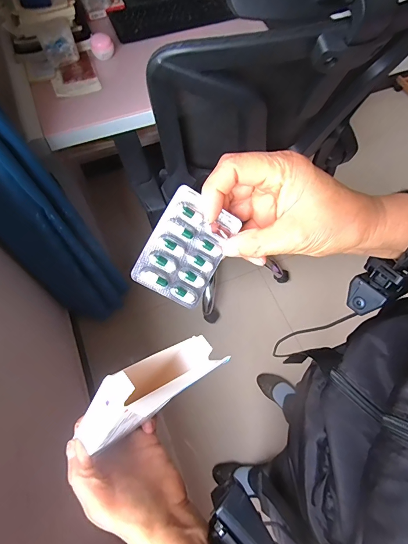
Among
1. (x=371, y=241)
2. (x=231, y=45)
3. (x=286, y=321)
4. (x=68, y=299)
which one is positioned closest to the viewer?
(x=371, y=241)

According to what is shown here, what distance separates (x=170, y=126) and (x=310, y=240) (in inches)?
15.06

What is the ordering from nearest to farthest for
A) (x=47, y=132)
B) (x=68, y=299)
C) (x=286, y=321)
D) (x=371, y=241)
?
(x=371, y=241), (x=47, y=132), (x=68, y=299), (x=286, y=321)

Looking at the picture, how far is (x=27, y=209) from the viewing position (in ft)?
2.507

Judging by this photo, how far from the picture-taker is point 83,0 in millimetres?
935

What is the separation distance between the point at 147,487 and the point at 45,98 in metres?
0.886

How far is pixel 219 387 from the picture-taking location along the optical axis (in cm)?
122.0

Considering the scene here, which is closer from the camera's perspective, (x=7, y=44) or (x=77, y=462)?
(x=77, y=462)

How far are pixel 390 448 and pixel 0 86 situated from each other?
134.6cm

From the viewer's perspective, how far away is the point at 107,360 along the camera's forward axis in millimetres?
1264

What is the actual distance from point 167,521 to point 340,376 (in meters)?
0.192

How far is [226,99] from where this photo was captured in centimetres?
46.4

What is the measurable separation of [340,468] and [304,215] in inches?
8.13

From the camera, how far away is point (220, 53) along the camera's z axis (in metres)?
0.390

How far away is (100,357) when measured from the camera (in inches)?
49.58

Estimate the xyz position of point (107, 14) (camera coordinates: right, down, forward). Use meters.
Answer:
(-0.278, -0.742, 0.950)

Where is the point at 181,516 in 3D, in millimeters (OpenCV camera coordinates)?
(-19, 205, 276)

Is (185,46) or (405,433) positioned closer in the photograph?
(405,433)

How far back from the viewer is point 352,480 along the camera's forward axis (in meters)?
0.258

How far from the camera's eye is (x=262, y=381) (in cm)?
123.6

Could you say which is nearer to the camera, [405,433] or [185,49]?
[405,433]

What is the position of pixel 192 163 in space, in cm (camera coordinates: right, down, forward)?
(-2.4, -22.8, 69.3)

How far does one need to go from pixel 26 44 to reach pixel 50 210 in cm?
45.5
